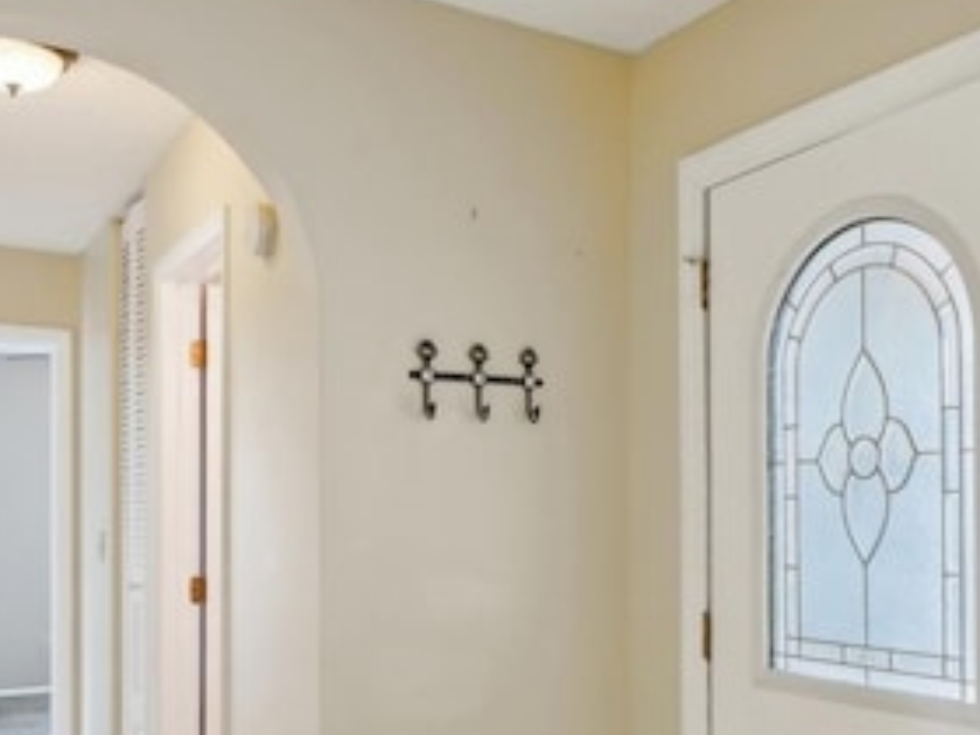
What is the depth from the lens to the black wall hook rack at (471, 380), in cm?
257.2
